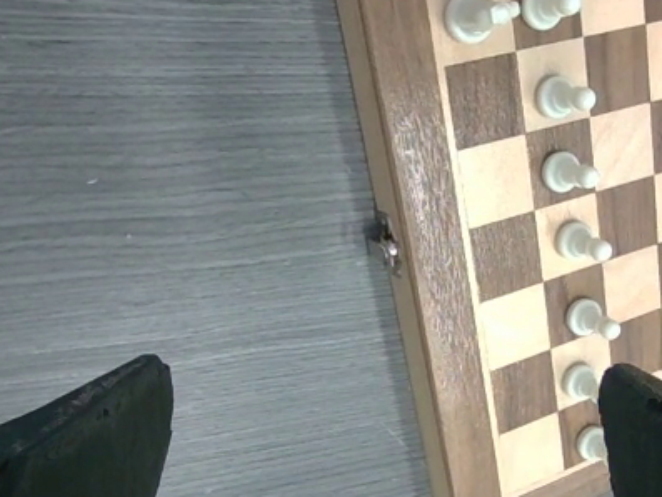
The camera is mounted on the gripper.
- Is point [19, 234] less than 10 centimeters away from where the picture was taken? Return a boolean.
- false
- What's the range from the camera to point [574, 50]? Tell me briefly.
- Its depth is about 27.2 centimeters.
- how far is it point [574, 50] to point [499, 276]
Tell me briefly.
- Close to 9.1 centimeters.
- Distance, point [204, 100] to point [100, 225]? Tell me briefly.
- Around 5.6 centimeters, point to point.
